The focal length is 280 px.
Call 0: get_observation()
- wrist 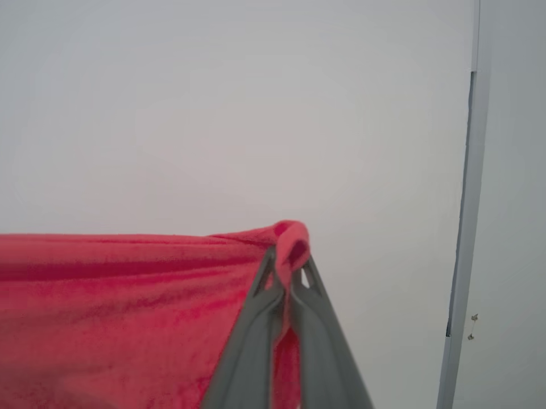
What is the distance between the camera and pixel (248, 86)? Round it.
40 cm
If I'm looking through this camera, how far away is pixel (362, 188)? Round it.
40 cm
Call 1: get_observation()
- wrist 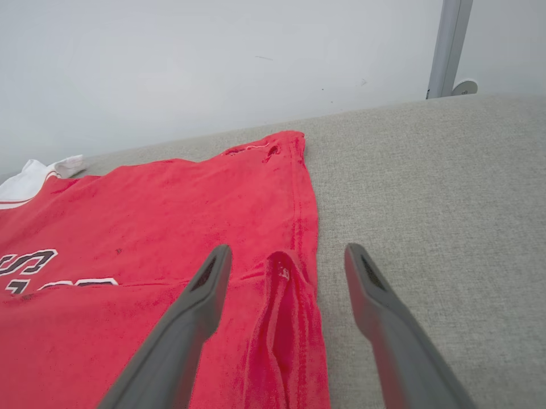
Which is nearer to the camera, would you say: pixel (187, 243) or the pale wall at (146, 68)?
Pixel (187, 243)
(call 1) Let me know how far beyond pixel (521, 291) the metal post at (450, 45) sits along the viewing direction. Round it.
26 cm
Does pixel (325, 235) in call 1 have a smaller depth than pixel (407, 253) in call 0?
Yes
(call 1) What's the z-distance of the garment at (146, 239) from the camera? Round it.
24 cm
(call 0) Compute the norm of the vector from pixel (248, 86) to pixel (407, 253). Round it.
33 cm
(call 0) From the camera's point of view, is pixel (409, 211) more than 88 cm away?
No
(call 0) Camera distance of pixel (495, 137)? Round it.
40 cm
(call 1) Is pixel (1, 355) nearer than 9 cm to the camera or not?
No
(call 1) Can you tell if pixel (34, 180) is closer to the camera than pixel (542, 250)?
No
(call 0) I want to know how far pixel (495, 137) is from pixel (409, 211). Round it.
17 cm
